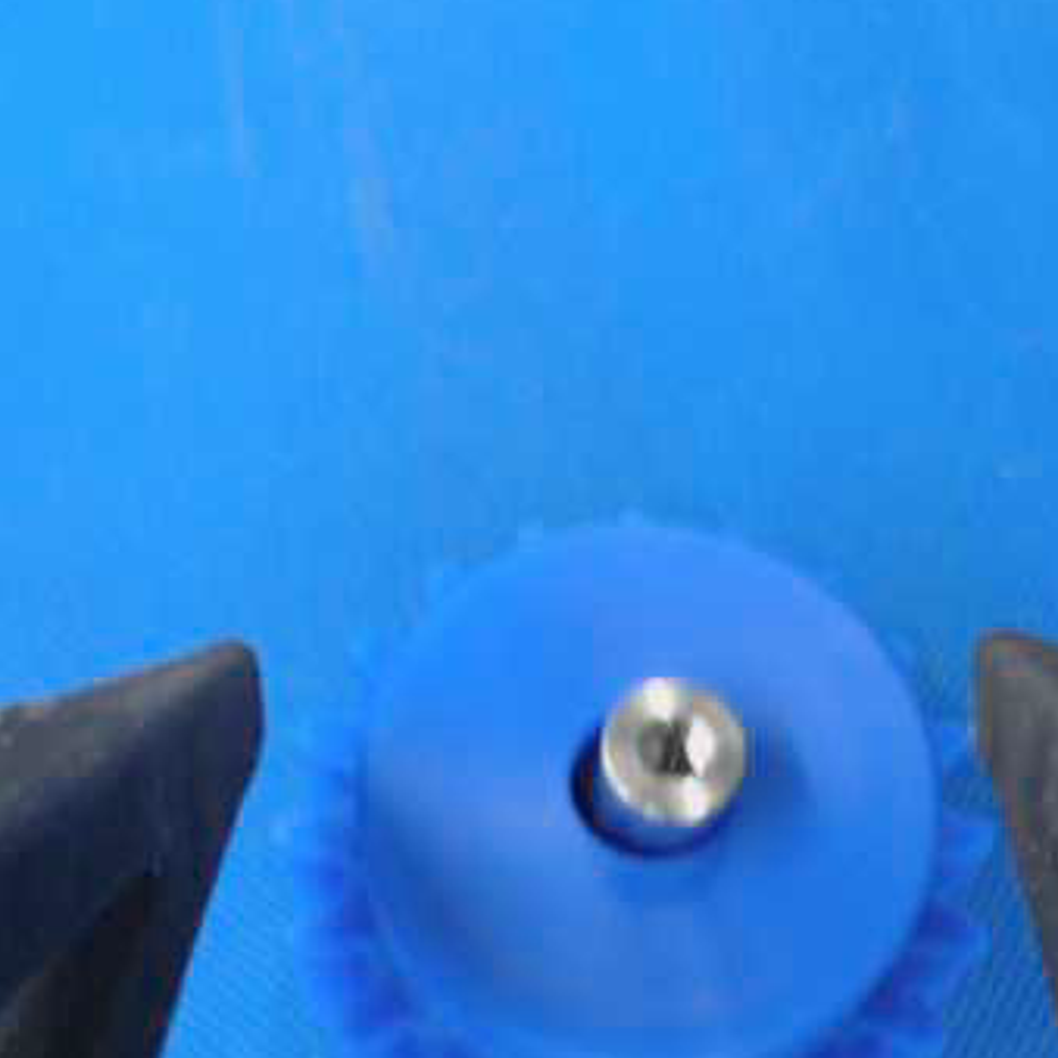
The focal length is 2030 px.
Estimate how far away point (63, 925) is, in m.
0.12
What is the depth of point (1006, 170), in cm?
25.1
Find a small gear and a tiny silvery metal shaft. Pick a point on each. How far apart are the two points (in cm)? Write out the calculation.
Small gear: at (638, 866), depth ≈ 16.5 cm
Tiny silvery metal shaft: at (675, 741), depth ≈ 16.4 cm
Difference across the image ≈ 1.1 cm
Depth difference = 16.5 - 16.4 = 0.1 cm
Distance = √(difference across the image² + depth difference²) = √(1.1² + 0.1²) = 1.1 cm
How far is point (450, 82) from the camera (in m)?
0.25
